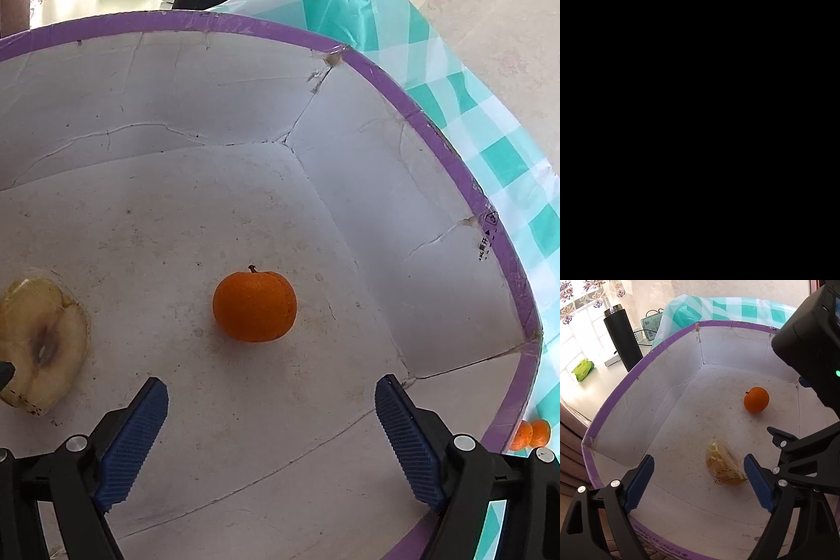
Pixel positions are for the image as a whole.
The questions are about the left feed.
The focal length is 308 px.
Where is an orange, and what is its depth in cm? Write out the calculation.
Position in the image: (253, 306)
Edge pixels: (214, 293), (295, 318)
Apparent span = sqrt((295 - 214)**2 + (318 - 293)**2) = 85 px
Physical span ~ 4.5 cm
Distance from the camera = focal length * physical span / apparent span = 308 * 4.5 / 85 = 16.3 cm
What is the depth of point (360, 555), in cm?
6.8
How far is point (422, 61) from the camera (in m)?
0.22
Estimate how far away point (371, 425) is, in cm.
18.0
